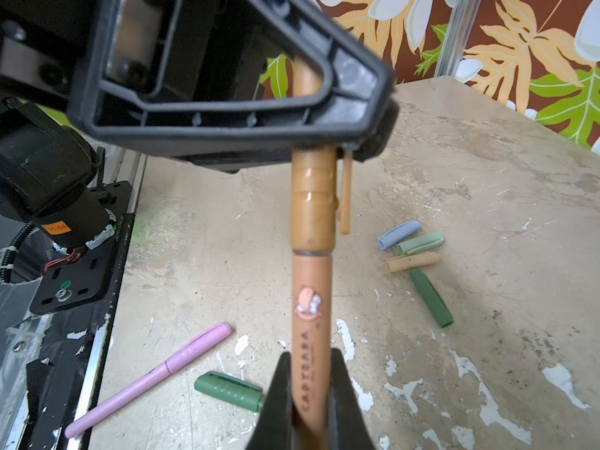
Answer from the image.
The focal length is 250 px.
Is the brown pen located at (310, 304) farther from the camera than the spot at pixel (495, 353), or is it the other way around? The spot at pixel (495, 353)
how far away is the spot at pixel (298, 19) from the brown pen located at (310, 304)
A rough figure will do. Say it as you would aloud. Seven centimetres
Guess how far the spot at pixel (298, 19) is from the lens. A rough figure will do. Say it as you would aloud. Six centimetres
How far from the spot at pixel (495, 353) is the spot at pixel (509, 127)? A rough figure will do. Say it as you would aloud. Forty-one centimetres
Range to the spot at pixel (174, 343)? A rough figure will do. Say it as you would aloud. Twenty-five centimetres
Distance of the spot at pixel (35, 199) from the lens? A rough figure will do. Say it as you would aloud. Twenty-five centimetres
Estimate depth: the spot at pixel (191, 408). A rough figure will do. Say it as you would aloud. Twenty-one centimetres
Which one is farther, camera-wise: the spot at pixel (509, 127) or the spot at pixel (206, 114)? The spot at pixel (509, 127)
